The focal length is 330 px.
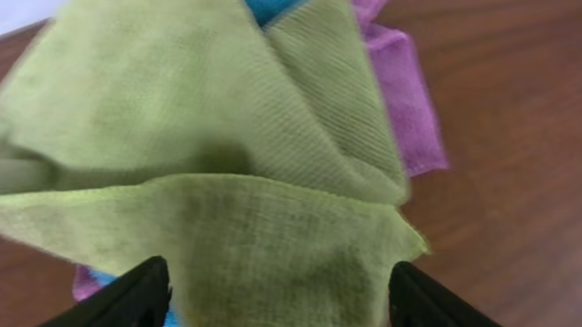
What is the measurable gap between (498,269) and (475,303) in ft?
0.068

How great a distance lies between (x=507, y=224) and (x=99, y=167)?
19.3 centimetres

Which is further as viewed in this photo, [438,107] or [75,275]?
[438,107]

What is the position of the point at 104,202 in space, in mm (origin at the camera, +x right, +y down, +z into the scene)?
(-57, 12, 96)

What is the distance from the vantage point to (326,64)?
0.123 m

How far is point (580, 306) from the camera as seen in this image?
156 millimetres

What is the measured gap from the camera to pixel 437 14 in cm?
21.4

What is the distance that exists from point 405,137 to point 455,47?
0.075 meters

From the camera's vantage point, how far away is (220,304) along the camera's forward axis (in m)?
0.098

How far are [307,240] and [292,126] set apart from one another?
0.036m

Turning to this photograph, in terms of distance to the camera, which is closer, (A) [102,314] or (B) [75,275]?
(A) [102,314]

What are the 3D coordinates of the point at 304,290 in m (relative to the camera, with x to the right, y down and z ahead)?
(0.004, 0.040, 0.102)

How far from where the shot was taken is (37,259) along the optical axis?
16.2cm

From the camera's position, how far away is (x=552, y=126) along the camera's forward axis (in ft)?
0.612

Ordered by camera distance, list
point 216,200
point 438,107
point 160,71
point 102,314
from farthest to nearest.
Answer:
point 438,107
point 160,71
point 216,200
point 102,314

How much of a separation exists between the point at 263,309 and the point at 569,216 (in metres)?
0.167

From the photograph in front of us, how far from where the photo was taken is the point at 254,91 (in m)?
0.106

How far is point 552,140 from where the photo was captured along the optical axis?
0.603ft

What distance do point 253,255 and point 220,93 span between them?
0.055 metres

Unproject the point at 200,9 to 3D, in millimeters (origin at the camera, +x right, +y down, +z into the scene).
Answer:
(-33, -56, 118)

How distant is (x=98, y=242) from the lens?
0.334ft

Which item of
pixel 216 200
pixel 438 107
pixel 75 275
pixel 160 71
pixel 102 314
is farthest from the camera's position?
pixel 438 107
